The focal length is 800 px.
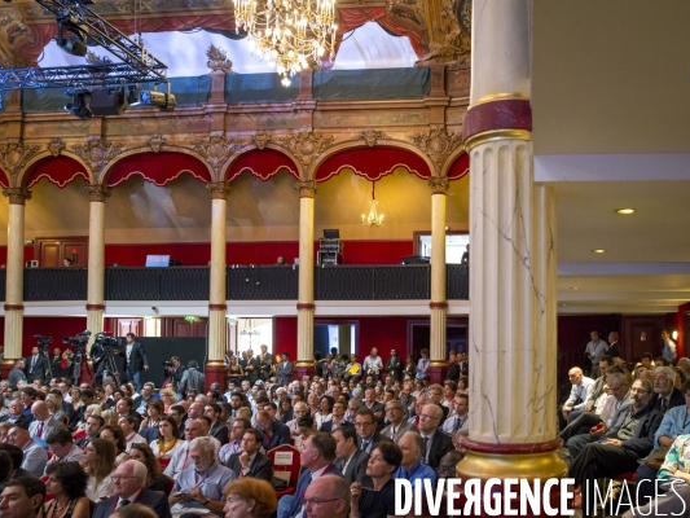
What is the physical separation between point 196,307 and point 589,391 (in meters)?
11.0

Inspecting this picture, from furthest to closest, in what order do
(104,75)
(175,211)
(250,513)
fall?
(175,211)
(104,75)
(250,513)

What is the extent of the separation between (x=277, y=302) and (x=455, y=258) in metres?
5.43

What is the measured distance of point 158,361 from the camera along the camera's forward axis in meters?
17.1

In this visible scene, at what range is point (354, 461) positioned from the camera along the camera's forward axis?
5781 millimetres

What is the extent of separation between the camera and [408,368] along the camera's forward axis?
17.2m

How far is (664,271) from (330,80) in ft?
28.5

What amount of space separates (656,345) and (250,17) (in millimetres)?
17930

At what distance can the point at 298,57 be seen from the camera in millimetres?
12772

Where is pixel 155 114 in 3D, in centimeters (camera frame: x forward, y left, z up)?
(1805, 427, 326)

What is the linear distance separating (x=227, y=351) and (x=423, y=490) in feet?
49.0

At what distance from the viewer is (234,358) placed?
60.5 ft

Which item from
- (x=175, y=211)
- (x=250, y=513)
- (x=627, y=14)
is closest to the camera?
(x=627, y=14)

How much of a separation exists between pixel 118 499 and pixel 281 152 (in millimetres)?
13482

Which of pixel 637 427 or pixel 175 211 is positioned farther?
pixel 175 211

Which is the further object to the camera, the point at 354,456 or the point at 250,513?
the point at 354,456

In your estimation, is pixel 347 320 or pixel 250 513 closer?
pixel 250 513

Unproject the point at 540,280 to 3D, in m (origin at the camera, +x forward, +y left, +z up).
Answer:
(4.31, -1.05, -0.11)

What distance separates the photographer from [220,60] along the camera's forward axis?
699 inches

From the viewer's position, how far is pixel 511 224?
4260 millimetres

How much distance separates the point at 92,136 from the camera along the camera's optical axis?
717 inches

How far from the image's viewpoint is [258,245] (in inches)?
851

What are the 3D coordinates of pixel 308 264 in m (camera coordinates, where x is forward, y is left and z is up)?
(17.42, 0.79, -0.13)
